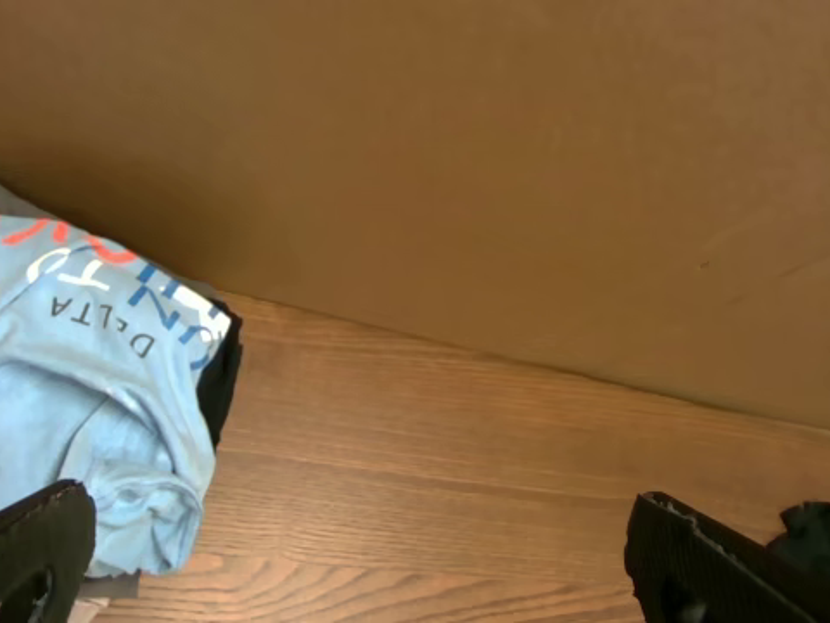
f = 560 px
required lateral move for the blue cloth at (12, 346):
left
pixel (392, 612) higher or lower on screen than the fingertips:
lower
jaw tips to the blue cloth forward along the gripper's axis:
20.1 centimeters
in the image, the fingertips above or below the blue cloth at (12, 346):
below
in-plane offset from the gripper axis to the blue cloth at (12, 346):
19.6 centimeters to the left, 8.2 centimeters down
